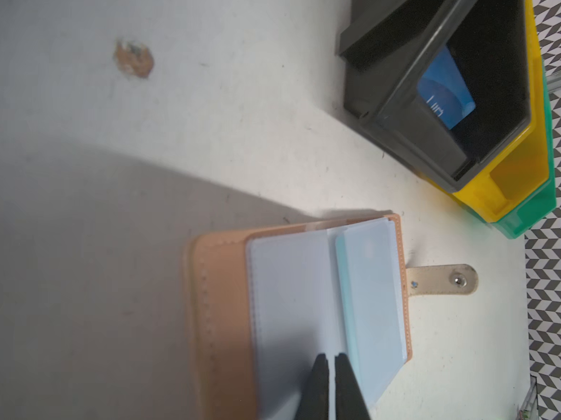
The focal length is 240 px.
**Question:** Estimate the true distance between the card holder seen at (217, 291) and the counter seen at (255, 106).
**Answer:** 7.6 centimeters.

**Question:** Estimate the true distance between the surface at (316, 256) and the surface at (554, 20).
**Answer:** 73.9 centimeters.

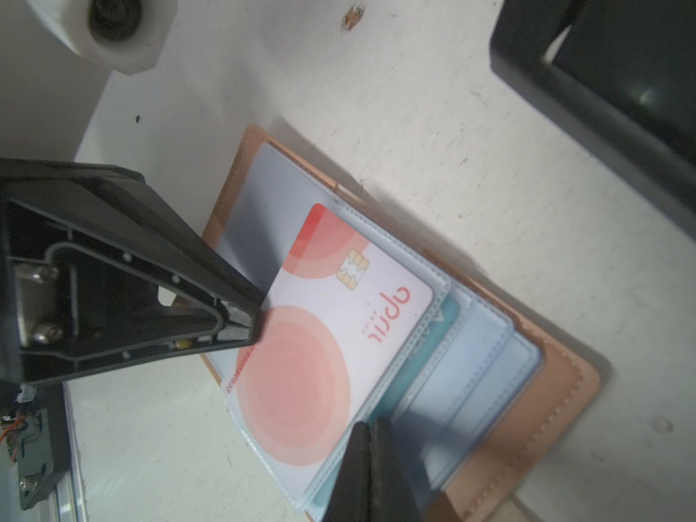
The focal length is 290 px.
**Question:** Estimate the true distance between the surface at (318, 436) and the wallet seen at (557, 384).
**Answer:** 7.4 centimeters.

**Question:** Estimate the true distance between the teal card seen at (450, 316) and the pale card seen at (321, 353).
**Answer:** 4.4 centimeters.

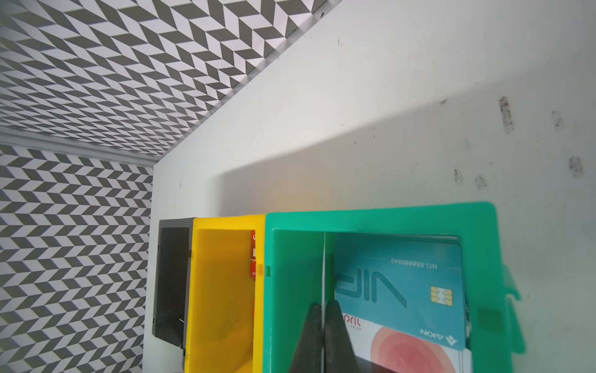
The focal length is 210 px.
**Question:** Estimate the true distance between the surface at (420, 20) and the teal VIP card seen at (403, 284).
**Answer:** 18.9 centimeters.

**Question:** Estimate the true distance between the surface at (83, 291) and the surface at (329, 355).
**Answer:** 78.9 centimeters.

